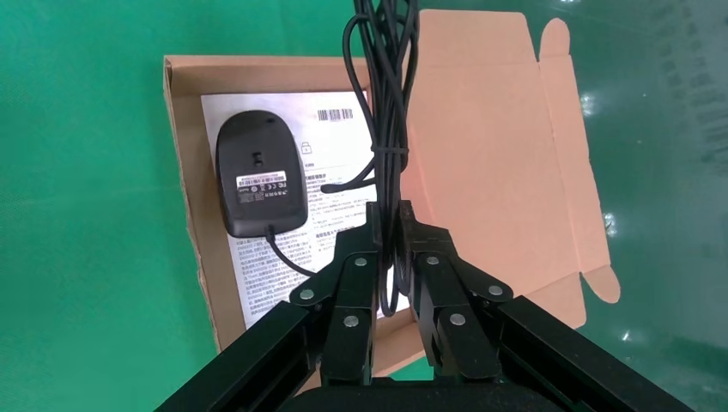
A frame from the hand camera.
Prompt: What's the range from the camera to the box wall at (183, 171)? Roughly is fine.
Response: Estimated at 26 cm.

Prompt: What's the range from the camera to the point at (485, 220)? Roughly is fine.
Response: Estimated at 34 cm.

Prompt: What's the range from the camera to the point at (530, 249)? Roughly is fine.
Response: Estimated at 37 cm.

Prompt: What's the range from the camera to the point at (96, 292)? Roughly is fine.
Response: Estimated at 23 cm.

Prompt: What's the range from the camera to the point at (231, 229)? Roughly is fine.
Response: Estimated at 25 cm.

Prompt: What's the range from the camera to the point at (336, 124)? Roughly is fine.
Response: Estimated at 32 cm.

